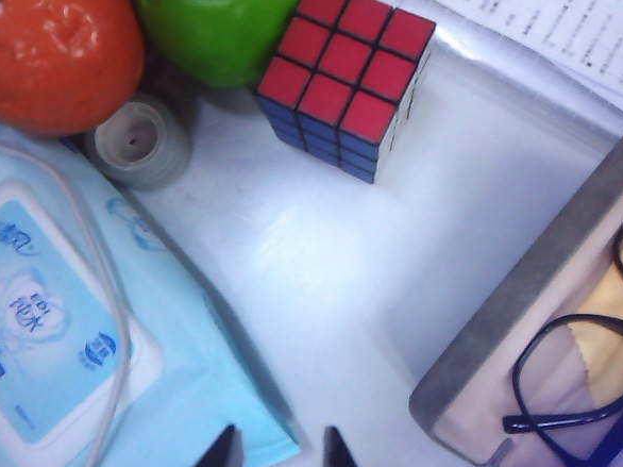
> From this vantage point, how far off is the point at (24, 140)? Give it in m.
around 0.225 m
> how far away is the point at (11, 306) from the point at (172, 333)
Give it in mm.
around 71 mm
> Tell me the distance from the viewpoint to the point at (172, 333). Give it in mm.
around 209 mm
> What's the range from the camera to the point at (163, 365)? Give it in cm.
around 20.7 cm
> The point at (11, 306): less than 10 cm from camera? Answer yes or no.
no
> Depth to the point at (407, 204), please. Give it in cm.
around 24.1 cm
